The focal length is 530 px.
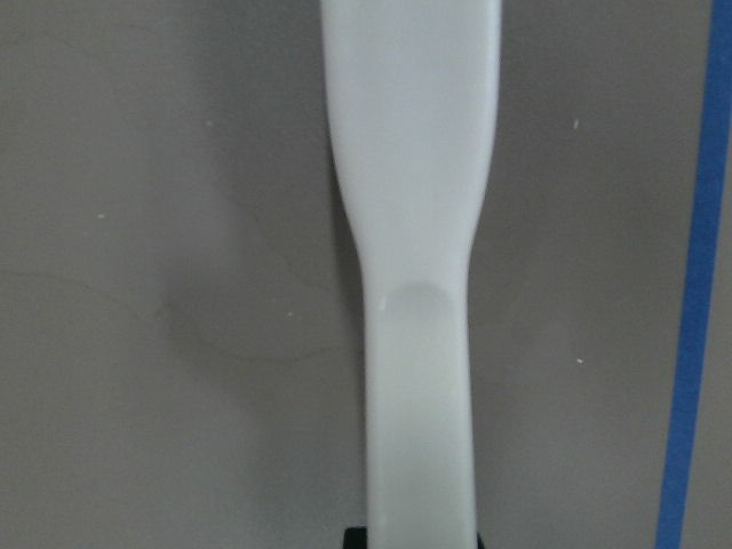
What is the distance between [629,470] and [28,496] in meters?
0.226

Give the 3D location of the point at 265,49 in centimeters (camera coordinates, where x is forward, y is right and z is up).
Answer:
(16.8, -3.2, 7.1)

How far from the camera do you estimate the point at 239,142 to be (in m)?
0.174

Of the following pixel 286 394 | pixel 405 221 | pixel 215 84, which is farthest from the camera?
pixel 286 394

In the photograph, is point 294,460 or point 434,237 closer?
point 434,237

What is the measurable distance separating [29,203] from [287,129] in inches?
3.54

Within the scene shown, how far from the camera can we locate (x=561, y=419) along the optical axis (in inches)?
7.65

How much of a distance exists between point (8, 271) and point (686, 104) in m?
0.235

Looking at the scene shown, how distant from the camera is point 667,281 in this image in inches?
7.31

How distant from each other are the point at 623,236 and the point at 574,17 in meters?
0.074

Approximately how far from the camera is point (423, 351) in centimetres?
12.8

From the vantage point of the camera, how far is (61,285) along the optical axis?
182 millimetres

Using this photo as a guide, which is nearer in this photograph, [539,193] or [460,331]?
[460,331]

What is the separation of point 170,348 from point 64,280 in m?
0.042

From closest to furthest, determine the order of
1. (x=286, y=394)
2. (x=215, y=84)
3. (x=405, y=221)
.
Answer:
(x=405, y=221), (x=215, y=84), (x=286, y=394)

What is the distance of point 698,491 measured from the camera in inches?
7.91

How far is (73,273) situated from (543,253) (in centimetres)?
16.2

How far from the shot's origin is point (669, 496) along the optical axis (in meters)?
0.201

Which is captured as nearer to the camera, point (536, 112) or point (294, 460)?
point (536, 112)

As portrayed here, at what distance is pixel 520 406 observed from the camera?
0.193m

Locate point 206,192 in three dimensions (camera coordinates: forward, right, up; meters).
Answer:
(0.177, -0.054, 0.027)

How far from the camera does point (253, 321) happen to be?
18.5cm

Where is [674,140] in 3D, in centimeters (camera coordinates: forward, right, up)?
(17.6, 10.3, 4.4)
